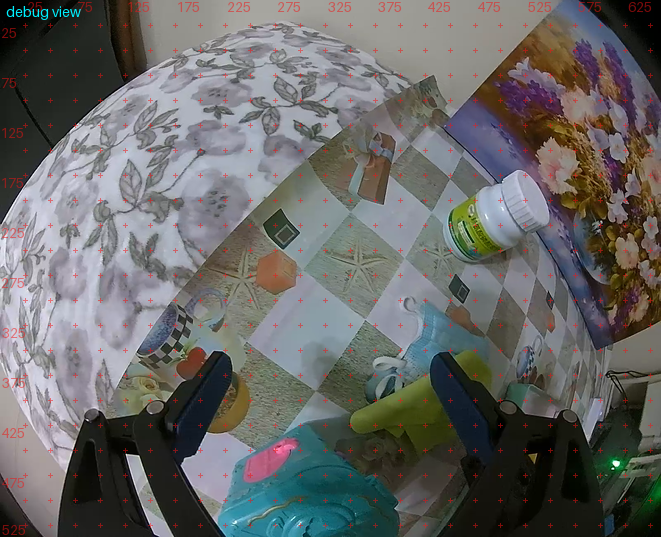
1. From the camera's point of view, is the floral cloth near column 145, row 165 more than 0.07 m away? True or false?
True
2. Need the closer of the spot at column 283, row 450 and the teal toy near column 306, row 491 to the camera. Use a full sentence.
Between the spot at column 283, row 450 and the teal toy near column 306, row 491, the one more in the foreground is the teal toy near column 306, row 491.
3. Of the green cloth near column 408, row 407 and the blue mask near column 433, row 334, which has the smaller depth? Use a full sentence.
Comparing how far the green cloth near column 408, row 407 and the blue mask near column 433, row 334 are from the camera, the nearer is the green cloth.
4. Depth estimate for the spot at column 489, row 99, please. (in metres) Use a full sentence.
Seen from the camera, the spot at column 489, row 99 lies at a depth of 0.215 m.
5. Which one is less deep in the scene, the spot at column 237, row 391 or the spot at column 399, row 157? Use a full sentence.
When the spot at column 237, row 391 and the spot at column 399, row 157 are compared by distance to the camera, the closer is the spot at column 237, row 391.
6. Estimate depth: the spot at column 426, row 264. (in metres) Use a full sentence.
The distance from the camera to the spot at column 426, row 264 comes out to 0.227 m.
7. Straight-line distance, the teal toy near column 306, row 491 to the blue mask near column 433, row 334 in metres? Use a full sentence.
A straight line from the teal toy near column 306, row 491 to the blue mask near column 433, row 334 would be 0.158 m long.
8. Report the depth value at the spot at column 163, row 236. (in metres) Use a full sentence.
The spot at column 163, row 236 appears at a camera distance of 0.171 m.
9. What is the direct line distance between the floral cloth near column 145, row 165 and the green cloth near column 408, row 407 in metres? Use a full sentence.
The Euclidean distance from the floral cloth near column 145, row 165 to the green cloth near column 408, row 407 measures 0.315 m.
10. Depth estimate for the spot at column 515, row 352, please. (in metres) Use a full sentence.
The distance from the camera to the spot at column 515, row 352 comes out to 0.239 m.
